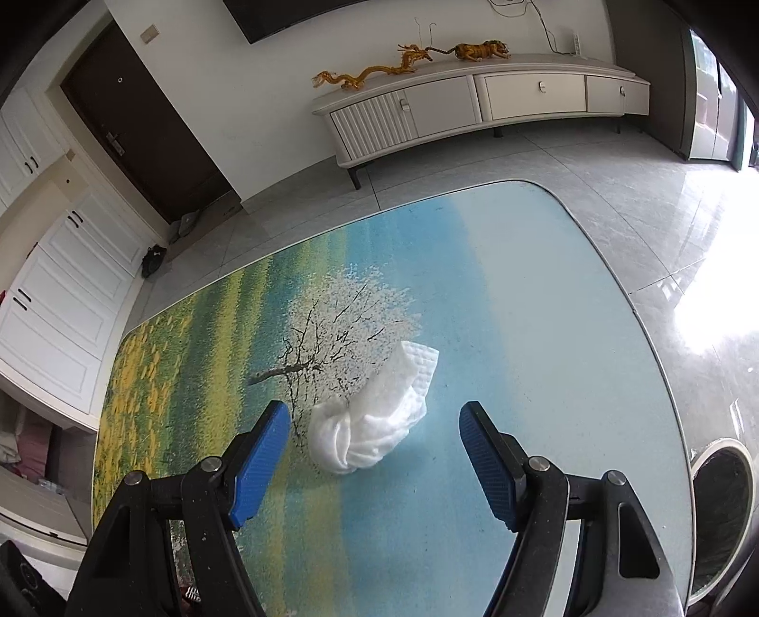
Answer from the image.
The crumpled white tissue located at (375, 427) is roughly 1.2 in across.
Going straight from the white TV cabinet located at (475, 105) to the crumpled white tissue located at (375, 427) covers 50.2 in.
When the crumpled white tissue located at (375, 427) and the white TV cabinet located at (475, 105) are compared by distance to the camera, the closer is the crumpled white tissue.
